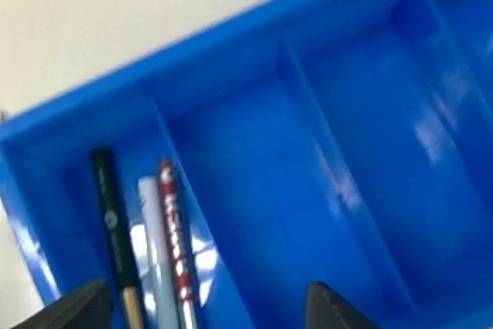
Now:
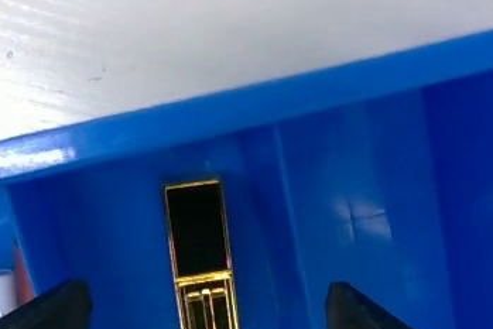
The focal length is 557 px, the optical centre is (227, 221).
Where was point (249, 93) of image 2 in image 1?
[258, 10]
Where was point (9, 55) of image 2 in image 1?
hidden
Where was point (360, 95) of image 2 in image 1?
out of view
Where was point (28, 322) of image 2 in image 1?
on the gripper
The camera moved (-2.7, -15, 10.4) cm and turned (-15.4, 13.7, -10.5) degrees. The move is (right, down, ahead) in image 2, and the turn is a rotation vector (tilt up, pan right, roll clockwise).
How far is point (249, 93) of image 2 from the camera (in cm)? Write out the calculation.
In image 1: (258, 10)
Lens distortion: small
With the camera's turn undone = (258, 10) rotated by (15.4, -13.7, 10.5) degrees = (178, -190)
Shift in y = -190 - 93 = -283 px
Pixels from centre = -190 - 221 = -411 px
Depth = (focal length * move down - pixels from centre * move ahead) / shift = (557 * (-15) - (-411) * 10.4) / (-283) = (-8355 - (-4274.4)) / (-283) = -4080.6 / (-283) = 14.4 cm
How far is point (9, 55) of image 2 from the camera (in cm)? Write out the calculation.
In image 1: hidden, so can't triangulate
Estimated depth ≈ 20.8 cm
